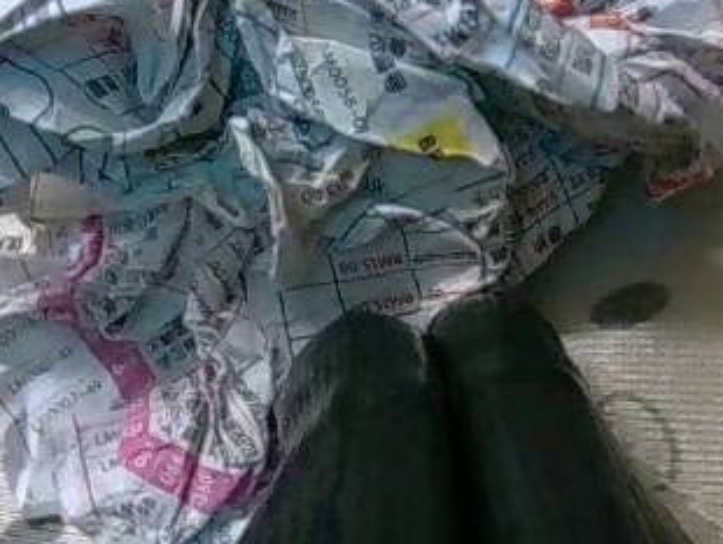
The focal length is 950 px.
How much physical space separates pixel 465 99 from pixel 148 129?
3.3 cm

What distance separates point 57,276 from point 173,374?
0.062 feet

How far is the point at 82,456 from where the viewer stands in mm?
107

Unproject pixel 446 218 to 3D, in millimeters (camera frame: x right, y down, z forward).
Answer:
(9, -6, 104)

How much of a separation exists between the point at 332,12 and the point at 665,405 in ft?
0.17

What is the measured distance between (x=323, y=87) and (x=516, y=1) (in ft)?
0.07

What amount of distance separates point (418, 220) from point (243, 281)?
0.02 metres

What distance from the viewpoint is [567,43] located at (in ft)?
0.32

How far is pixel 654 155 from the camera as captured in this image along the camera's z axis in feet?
0.35

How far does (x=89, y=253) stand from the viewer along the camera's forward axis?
0.11 metres

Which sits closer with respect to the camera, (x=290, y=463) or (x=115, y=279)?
(x=290, y=463)

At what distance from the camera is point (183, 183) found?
4.18 inches

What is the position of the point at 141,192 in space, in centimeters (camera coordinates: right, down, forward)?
(-2.5, -0.9, 10.7)

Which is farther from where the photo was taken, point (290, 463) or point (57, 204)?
point (57, 204)

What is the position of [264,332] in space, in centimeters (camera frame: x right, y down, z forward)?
(-1.1, 0.7, 10.8)

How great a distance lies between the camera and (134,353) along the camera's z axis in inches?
4.51

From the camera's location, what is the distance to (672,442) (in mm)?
95

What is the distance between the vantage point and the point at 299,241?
10.4 centimetres

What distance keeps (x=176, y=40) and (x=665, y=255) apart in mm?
60

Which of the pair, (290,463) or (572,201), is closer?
(290,463)

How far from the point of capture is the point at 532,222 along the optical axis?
111 mm
